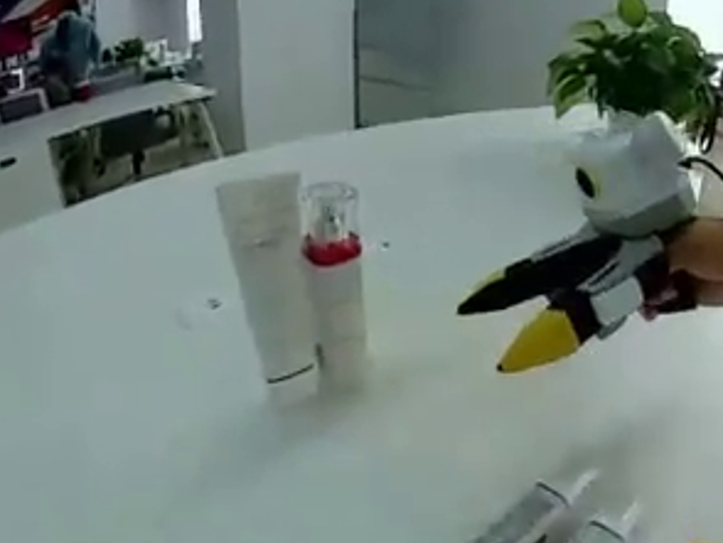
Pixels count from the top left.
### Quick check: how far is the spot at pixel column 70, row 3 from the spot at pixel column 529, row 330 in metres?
The spot at pixel column 70, row 3 and the spot at pixel column 529, row 330 are 6.70 meters apart.

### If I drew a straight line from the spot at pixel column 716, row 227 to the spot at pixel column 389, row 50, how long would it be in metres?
The vector from the spot at pixel column 716, row 227 to the spot at pixel column 389, row 50 has a length of 3.35 meters.

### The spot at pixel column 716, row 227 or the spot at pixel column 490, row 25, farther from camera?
Of the spot at pixel column 716, row 227 and the spot at pixel column 490, row 25, the one with the larger depth is the spot at pixel column 490, row 25.

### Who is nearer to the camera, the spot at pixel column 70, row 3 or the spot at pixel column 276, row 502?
Depth-wise, of the spot at pixel column 70, row 3 and the spot at pixel column 276, row 502, the nearer is the spot at pixel column 276, row 502.

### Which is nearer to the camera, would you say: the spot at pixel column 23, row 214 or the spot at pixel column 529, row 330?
Out of the spot at pixel column 23, row 214 and the spot at pixel column 529, row 330, closest to the camera is the spot at pixel column 529, row 330.

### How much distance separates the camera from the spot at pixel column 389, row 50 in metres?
From the viewpoint of this photo, the spot at pixel column 389, row 50 is 3.31 meters away.

